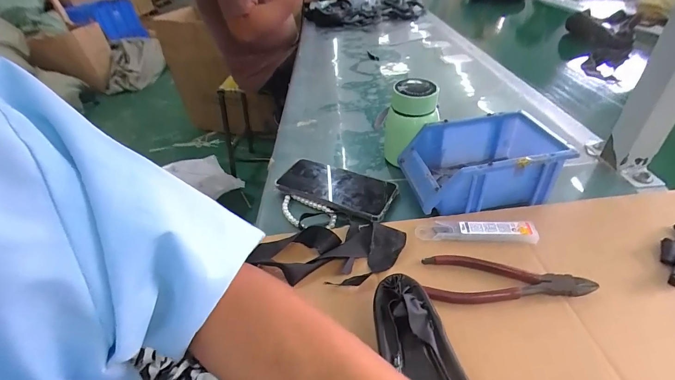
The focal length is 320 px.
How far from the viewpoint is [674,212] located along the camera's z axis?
0.374m

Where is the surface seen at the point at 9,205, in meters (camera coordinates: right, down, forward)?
(-0.136, 0.006, 0.135)

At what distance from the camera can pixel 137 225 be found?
0.166 m

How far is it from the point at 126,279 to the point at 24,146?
0.252ft

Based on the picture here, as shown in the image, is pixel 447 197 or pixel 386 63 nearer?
pixel 447 197

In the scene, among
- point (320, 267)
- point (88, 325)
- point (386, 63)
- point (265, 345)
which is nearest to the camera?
point (88, 325)

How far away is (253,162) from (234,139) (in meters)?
0.742

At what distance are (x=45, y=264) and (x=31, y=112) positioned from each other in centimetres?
7.4

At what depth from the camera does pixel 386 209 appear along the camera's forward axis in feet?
1.377

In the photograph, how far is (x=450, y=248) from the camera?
0.356m

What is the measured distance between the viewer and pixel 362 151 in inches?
22.22

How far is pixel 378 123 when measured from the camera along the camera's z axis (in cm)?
64.7

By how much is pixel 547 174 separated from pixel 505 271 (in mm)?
146

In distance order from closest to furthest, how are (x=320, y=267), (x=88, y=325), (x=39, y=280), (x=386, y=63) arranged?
(x=39, y=280)
(x=88, y=325)
(x=320, y=267)
(x=386, y=63)

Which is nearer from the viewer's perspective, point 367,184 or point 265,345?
point 265,345

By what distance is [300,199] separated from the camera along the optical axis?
0.452 metres

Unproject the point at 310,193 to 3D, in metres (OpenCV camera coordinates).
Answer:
(-0.037, 0.004, 0.446)

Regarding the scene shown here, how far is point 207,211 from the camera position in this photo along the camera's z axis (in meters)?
0.216

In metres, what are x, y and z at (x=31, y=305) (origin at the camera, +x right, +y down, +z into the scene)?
(-0.135, 0.051, 0.144)

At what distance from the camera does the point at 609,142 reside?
47.5 centimetres

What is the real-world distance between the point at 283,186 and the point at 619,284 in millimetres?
390

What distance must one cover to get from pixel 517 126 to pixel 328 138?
1.037 ft

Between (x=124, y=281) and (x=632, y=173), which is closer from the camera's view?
(x=124, y=281)
